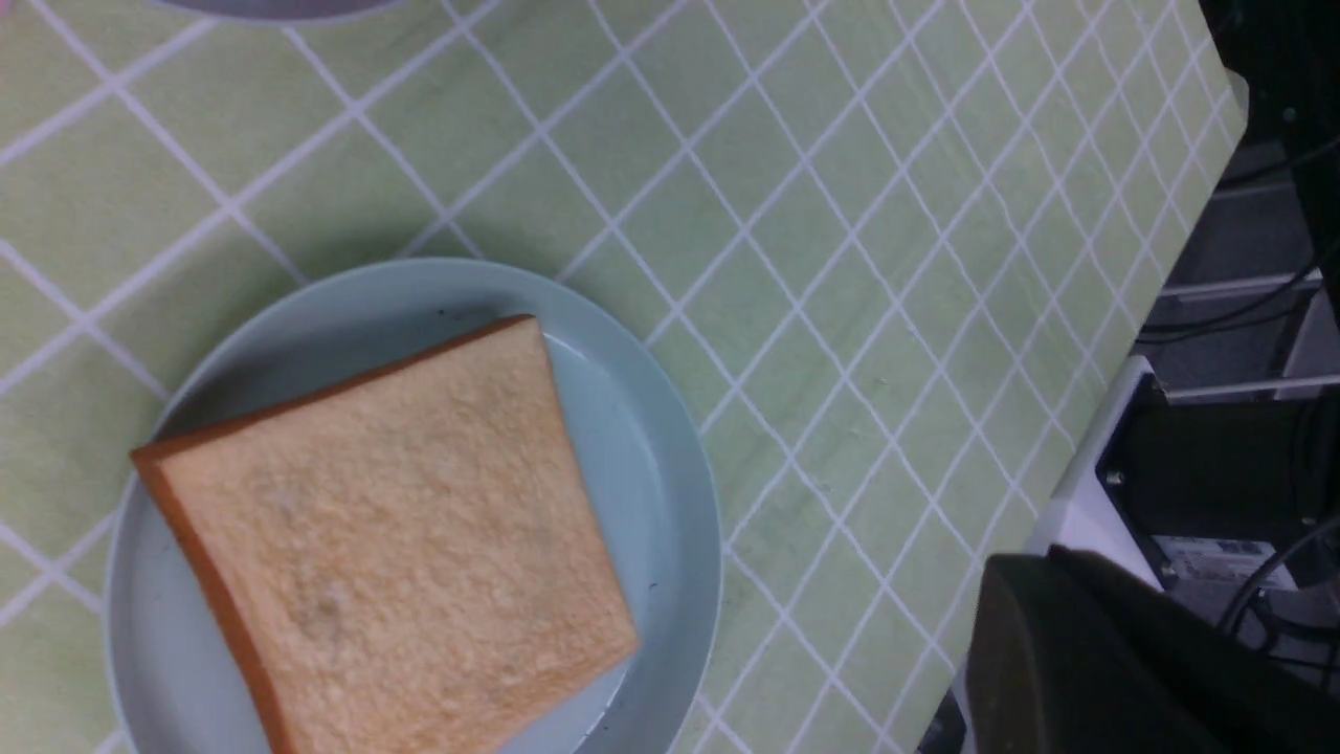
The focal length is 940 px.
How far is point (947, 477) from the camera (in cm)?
44.3
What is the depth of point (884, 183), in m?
0.429
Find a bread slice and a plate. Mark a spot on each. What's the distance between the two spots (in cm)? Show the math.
Bread slice: at (374, 506), depth ≈ 25.1 cm
Plate: at (393, 307), depth ≈ 28.2 cm
Offset in the image plane ≈ 5.6 cm
Depth offset = 28.2 - 25.1 = 3.1 cm
Distance = √(offset in the image plane² + depth offset²) = √(5.6² + 3.1²) = 6.4 cm
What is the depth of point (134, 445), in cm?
24.8
